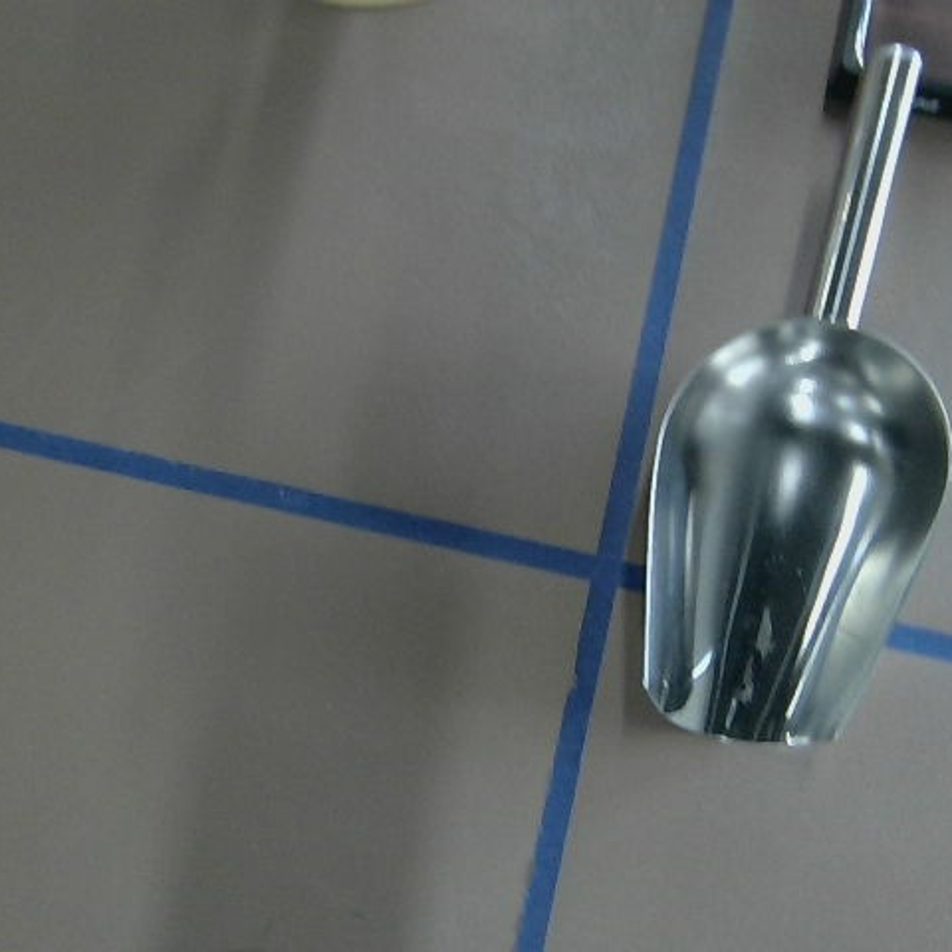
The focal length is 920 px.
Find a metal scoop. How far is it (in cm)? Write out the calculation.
Location: (798, 524)
Edge pixels: (709, 357), (950, 443)
Size in the image = sqrt((950 - 709)^2 + (443 - 357)^2) = 256 px
True size: about 8.3 cm
Distance = focal length * true size / size in the image = 920 * 8.3 / 256 = 29.8 cm
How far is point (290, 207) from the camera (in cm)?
36.2
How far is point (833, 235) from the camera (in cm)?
30.9
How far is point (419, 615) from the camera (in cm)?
34.2
